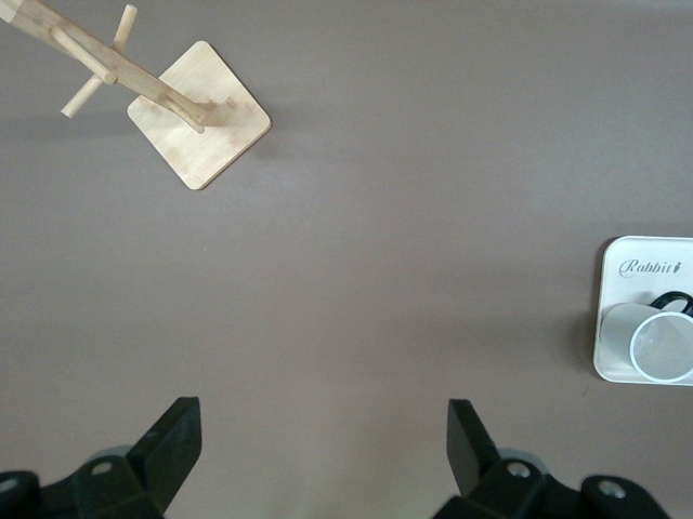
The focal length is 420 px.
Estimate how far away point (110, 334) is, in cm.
66.9
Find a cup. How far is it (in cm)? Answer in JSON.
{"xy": [648, 337], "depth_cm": 62.3}
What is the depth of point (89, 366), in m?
0.676
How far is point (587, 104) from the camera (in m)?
0.596
